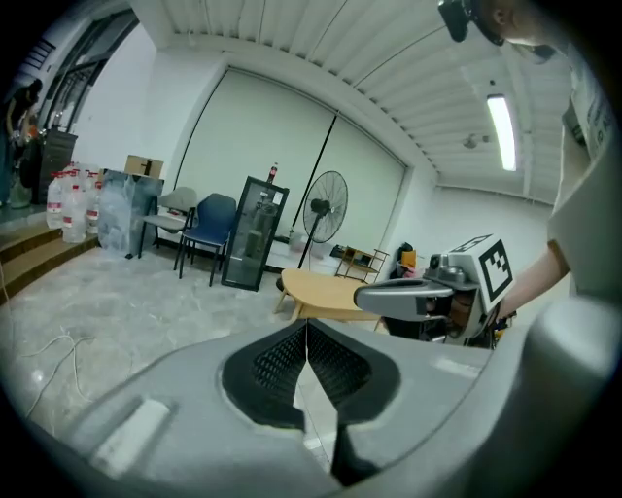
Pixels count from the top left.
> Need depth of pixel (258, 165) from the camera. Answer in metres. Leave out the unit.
1.74
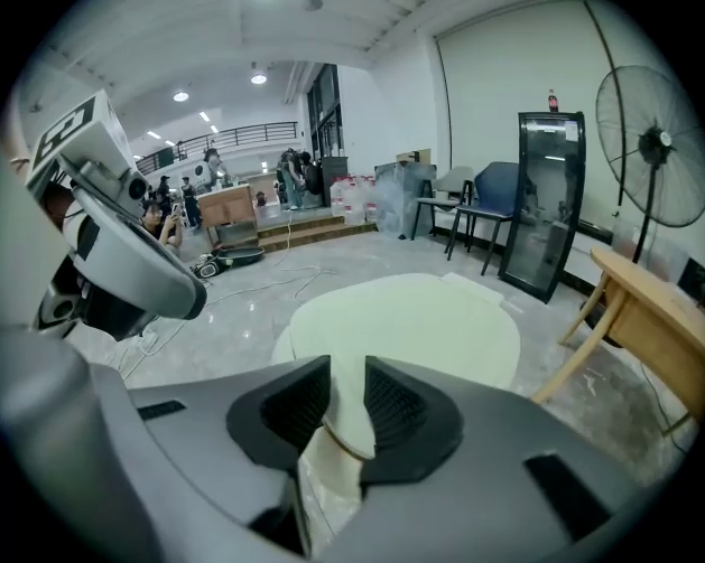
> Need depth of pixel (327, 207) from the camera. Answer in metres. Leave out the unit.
2.68
